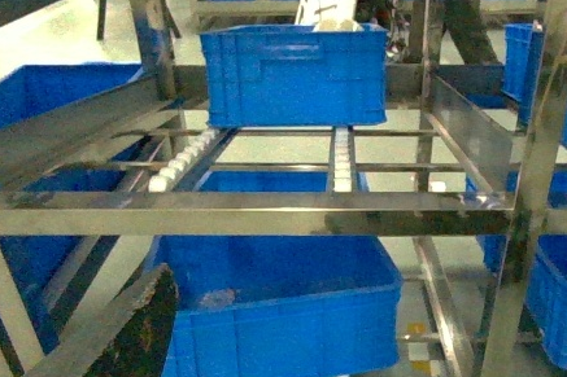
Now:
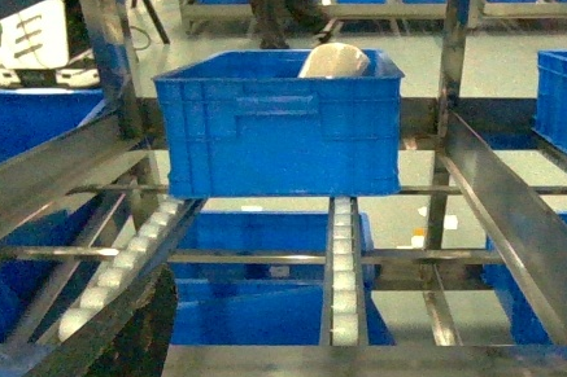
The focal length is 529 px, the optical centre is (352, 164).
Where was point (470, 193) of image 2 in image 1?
[445, 134]
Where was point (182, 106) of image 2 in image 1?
[220, 54]
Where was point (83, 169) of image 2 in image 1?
[128, 118]
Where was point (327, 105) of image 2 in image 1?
[330, 53]
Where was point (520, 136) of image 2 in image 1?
[492, 97]
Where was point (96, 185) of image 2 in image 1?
[140, 130]
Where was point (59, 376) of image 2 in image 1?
on the gripper
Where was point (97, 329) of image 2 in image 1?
on the gripper
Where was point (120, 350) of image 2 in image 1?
on the gripper
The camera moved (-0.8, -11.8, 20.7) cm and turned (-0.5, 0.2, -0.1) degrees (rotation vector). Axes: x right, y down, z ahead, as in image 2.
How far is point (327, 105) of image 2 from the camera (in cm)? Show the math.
Match in image 1: (330, 53)
Lens distortion: small
With the camera's turn undone = (330, 53) rotated by (0.5, -0.2, 0.1) degrees = (328, 48)
Disparity in y = 48 − 105 = -57 px
Pixels from centre = 48 − 164 = -116 px
Depth = (focal length × move down − pixels from centre × move ahead) / disparity = (529 × (-11.8) − (-116) × 20.7) / (-57) = (-6242.2 − (-2401.2)) / (-57) = -3841 / (-57) = 67.4 cm
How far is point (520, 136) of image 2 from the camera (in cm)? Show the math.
Match in image 1: (492, 97)
Lens distortion: small
With the camera's turn undone = (492, 97) rotated by (0.5, -0.2, 0.1) degrees = (490, 93)
Disparity in y = 93 − 136 = -43 px
Pixels from centre = 93 − 164 = -71 px
Depth = (focal length × move down − pixels from centre × move ahead) / disparity = (529 × (-11.8) − (-71) × 20.7) / (-43) = (-6242.2 − (-1469.7)) / (-43) = -4772.5 / (-43) = 111.0 cm
